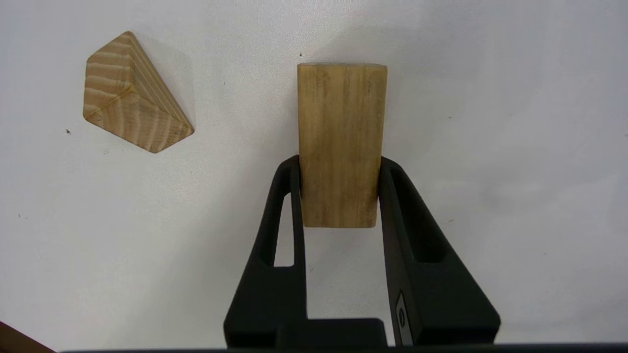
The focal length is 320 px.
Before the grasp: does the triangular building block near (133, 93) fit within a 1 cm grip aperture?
No
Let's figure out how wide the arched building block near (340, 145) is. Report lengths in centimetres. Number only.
2.9
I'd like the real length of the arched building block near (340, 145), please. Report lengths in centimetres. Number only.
6.0
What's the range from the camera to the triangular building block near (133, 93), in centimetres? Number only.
11.6
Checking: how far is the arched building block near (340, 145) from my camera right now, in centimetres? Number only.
11.2
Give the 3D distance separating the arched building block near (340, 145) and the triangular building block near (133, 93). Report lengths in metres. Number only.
0.079
